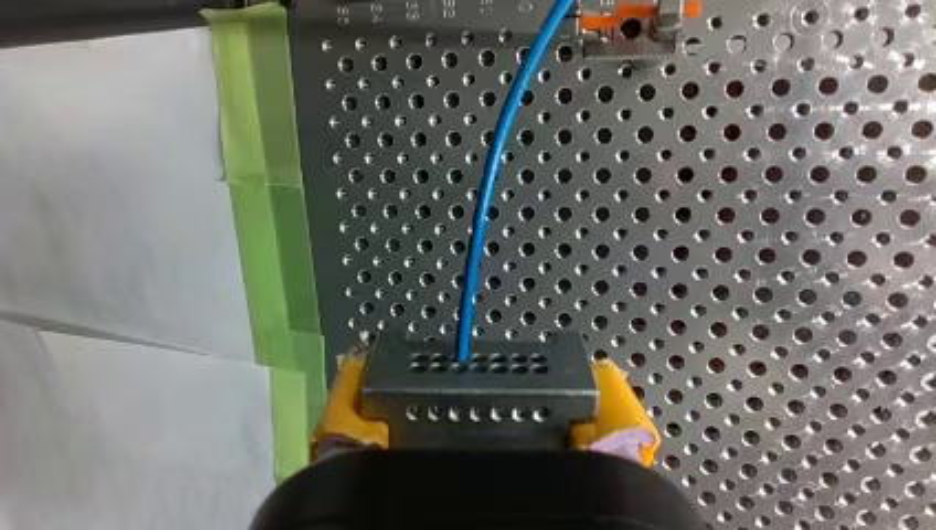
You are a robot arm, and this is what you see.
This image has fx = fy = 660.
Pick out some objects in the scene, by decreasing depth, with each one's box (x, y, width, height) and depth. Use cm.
white paper sheet: [0, 322, 274, 208]; 51.4 cm
white paper sheet: [0, 29, 254, 331]; 44.0 cm
green tape: [203, 2, 124, 477]; 39.6 cm

